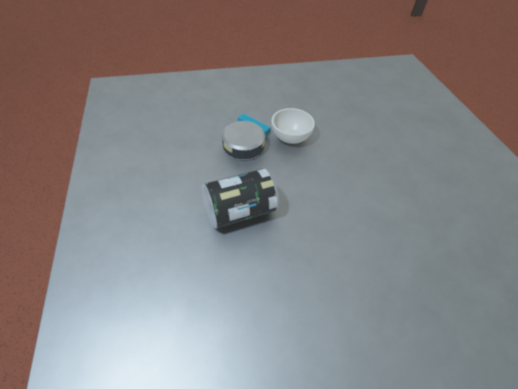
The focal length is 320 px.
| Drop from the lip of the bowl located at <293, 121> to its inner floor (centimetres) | 4 |
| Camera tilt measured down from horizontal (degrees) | 51 |
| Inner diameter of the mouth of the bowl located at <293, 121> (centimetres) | 8 |
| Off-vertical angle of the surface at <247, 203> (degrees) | 35 |
